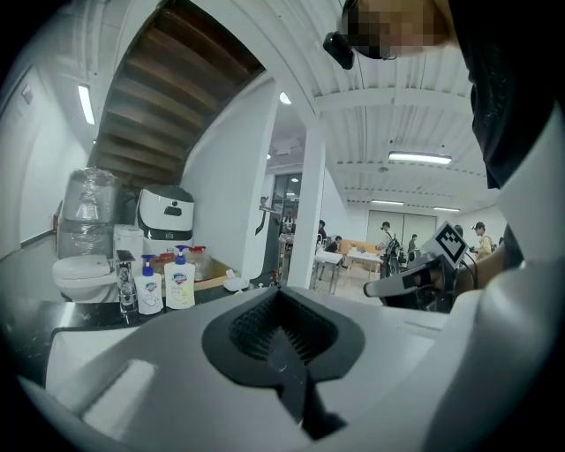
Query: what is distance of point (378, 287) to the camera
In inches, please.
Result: Roughly 6.5in
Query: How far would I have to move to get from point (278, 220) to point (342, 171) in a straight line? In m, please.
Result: Roughly 2.646m
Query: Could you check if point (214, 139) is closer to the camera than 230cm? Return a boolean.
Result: True
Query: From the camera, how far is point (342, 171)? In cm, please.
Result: Roughly 324.1cm
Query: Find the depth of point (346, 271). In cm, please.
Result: Roughly 404.1cm
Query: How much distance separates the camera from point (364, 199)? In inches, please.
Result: Roughly 176.0in
